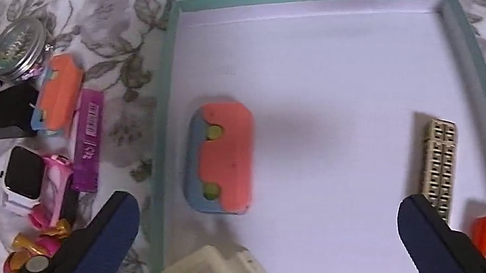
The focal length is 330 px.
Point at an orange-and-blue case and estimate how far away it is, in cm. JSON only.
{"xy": [222, 156], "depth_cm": 19.6}
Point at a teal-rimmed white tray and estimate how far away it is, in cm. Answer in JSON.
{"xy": [485, 76], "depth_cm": 20.5}
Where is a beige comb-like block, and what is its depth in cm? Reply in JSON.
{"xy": [439, 164], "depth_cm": 18.7}
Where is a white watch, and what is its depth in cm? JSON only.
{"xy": [23, 183], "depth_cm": 18.4}
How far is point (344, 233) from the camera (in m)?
0.189
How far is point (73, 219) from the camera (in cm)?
20.1
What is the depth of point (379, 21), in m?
0.257
